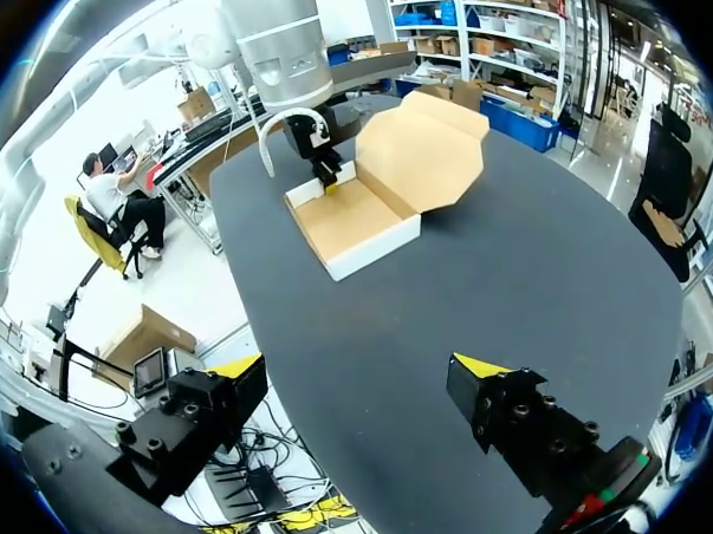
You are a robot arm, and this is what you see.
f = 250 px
Prompt: If I'm looking through this camera, how far away is the box at pixel x=356, y=221? In millimeters, please.
Response: Its depth is about 394 mm.

Prompt: What's the length of the vector from the box at pixel x=356, y=221 to the spot at pixel x=309, y=471? In millimeters, please.
Response: Estimated: 894 mm.

Prompt: Estimate depth: the spot at pixel x=505, y=184. In millimeters, please.
Response: The camera is 386 mm from the spot at pixel x=505, y=184.

Prompt: Estimate the camera's range to the spot at pixel x=238, y=189. In millimeters, please.
Response: Looks like 551 mm.

